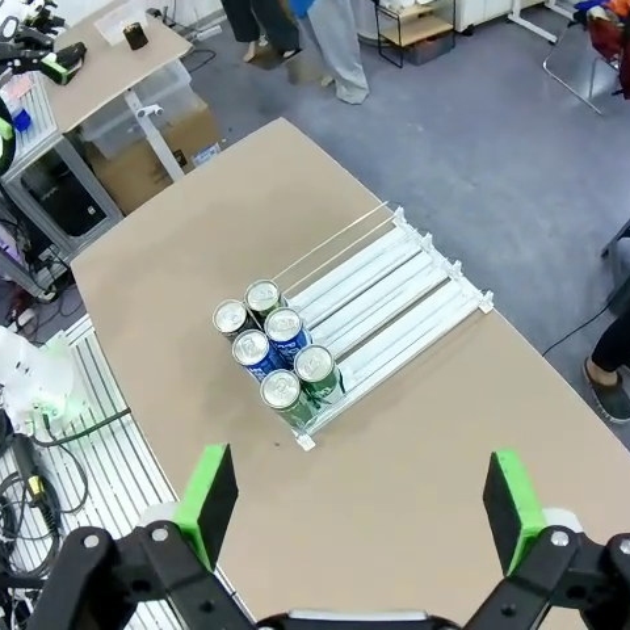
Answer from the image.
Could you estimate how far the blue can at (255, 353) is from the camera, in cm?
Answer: 62.1cm.
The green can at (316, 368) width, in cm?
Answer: I'd put it at 4.9cm.
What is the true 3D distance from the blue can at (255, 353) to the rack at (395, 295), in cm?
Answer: 27.4cm
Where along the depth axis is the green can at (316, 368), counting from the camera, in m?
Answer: Around 0.603m.
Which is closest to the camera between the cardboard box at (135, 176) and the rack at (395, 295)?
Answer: The rack is closer.
